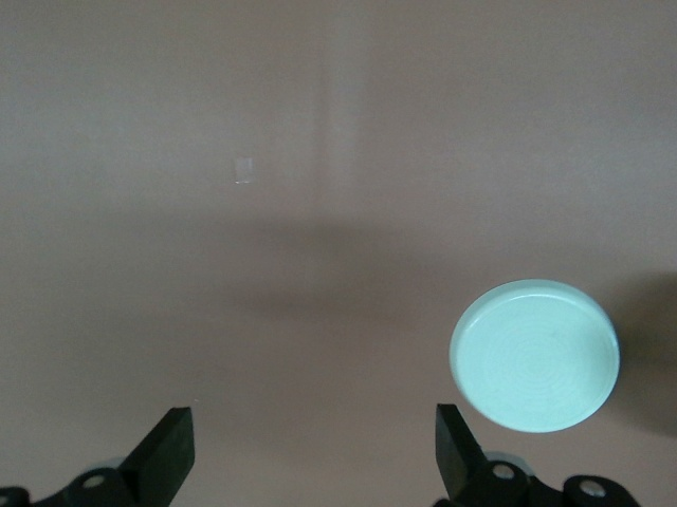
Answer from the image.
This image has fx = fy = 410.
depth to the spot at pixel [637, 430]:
0.46 meters
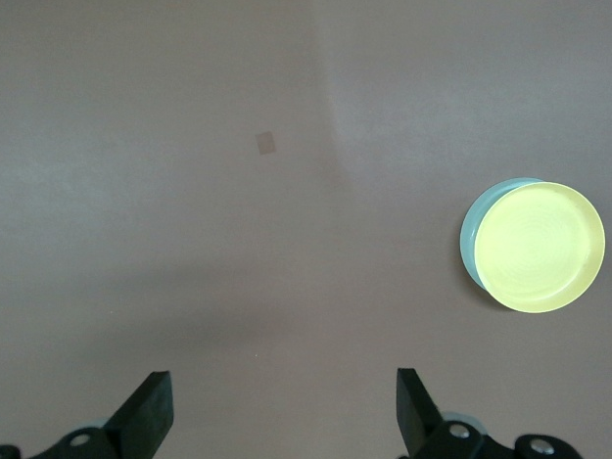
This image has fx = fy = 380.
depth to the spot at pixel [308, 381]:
0.59 meters
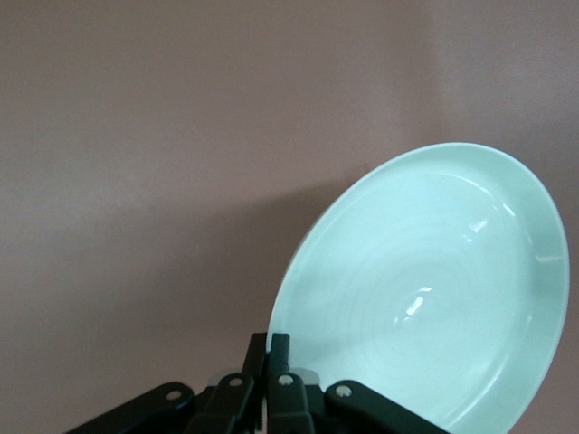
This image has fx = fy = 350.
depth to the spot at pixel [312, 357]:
0.17 meters
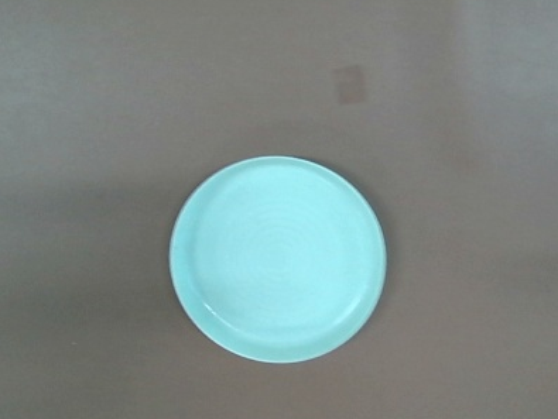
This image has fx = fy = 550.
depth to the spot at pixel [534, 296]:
0.48 meters
